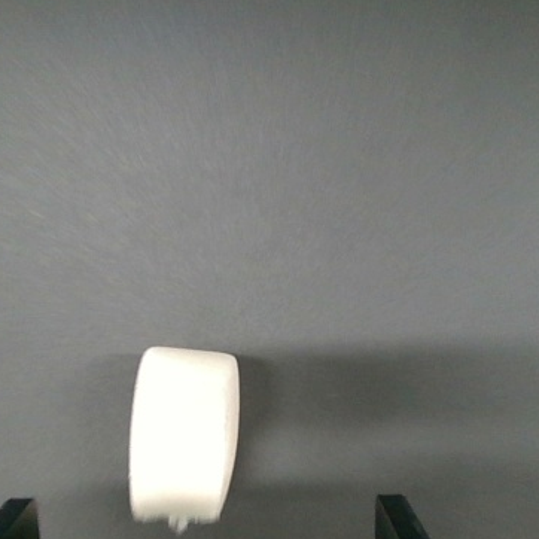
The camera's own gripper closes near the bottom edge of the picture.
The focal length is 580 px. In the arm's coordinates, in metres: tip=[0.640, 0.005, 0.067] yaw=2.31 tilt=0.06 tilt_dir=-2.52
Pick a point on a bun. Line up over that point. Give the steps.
Bun: pixel (186, 434)
Spot straight below the gripper: (215, 497)
Offset right in the image ≈ -0.009 m
Offset up in the image ≈ 0.022 m
Image right, in the arm's axes = (cos(yaw), sin(yaw)) = (cos(2.31), sin(2.31)) = (-0.674, 0.739)
Image up, in the arm's axes = (-sin(yaw), cos(yaw)) = (-0.739, -0.674)
Move = offset right × image right + offset up × image up = -0.009 × (-0.674, 0.739) + 0.022 × (-0.739, -0.674) = (-0.010, -0.021) m
New position = tip + move = (0.640, 0.005) + (-0.010, -0.021) = (0.630, -0.016) m
Distance to move = √((-0.010)² + (-0.021)²) = 0.023 m
Lined up already (within 0.02 m)? 0.023 ≥ 0.02, so no
